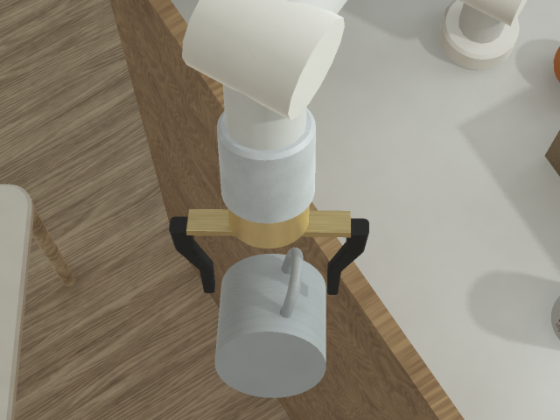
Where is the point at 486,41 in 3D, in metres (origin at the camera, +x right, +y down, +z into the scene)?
(0.254, -0.207, 1.347)

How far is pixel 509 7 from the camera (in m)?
1.241

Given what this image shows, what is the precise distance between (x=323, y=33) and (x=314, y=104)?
689 mm

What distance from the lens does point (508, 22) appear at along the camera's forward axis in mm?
1262

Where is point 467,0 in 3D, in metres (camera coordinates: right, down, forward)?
(0.217, -0.243, 1.267)

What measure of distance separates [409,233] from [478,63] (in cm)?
23.6

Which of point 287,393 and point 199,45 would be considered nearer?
point 199,45

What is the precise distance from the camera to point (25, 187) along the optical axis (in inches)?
91.32

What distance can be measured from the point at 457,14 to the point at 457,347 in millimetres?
417

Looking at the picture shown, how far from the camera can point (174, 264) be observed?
7.419ft

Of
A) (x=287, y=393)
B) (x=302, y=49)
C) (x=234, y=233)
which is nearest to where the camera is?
(x=302, y=49)

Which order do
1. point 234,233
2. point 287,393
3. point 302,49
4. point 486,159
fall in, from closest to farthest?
point 302,49 < point 234,233 < point 287,393 < point 486,159

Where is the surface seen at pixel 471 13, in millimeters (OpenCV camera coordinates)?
(228, -234, 1305)

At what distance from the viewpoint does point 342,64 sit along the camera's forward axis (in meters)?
1.379

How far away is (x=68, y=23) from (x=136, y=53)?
1.069m

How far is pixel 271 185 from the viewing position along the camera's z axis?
754 millimetres

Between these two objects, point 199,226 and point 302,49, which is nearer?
point 302,49

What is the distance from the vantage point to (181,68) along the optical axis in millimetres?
1228

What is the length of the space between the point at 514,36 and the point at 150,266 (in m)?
1.114

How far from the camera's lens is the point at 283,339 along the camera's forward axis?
86.7 cm

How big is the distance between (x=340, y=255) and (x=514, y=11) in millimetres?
519

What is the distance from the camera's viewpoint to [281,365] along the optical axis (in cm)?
89.2
